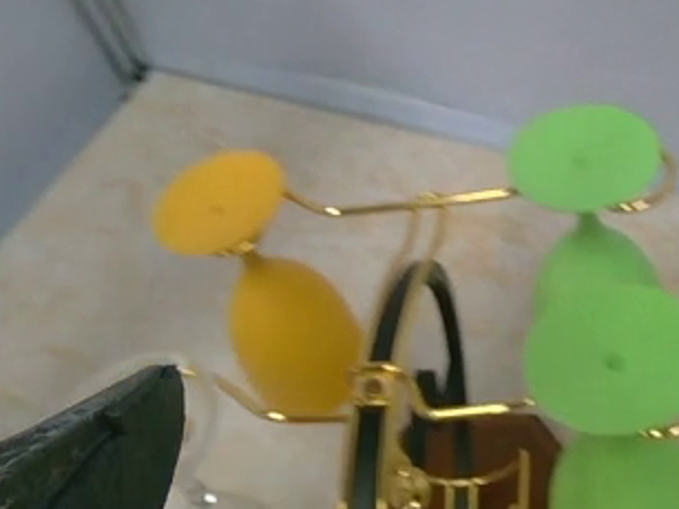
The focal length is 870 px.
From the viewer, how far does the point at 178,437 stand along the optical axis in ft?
0.496

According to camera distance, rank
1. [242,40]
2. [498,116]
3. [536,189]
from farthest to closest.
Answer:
[242,40]
[498,116]
[536,189]

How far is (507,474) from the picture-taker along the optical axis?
563 millimetres

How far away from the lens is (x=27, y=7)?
2.992 ft

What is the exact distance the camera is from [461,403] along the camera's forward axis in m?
0.534

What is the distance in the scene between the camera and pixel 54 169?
0.946 m

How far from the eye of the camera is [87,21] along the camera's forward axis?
97.2 cm

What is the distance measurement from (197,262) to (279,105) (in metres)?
0.201

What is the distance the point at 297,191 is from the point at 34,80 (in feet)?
1.056

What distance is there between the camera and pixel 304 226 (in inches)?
31.11

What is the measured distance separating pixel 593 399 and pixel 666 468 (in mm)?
79

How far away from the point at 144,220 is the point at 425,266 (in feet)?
1.625

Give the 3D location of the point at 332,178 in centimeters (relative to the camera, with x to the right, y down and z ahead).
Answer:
(-0.4, -7.1, 81.8)

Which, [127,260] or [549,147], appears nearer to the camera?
[549,147]

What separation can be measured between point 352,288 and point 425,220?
9.0 cm

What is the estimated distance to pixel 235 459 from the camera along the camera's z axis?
66.6 centimetres

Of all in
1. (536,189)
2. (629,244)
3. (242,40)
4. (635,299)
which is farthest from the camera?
(242,40)

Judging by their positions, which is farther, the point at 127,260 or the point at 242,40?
the point at 242,40

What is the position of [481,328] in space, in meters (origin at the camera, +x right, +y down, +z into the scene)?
(0.112, 0.058, 0.675)

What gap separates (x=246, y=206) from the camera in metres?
0.467

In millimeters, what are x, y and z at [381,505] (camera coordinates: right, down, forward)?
(16, 90, 311)

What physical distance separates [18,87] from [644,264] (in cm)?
70.0
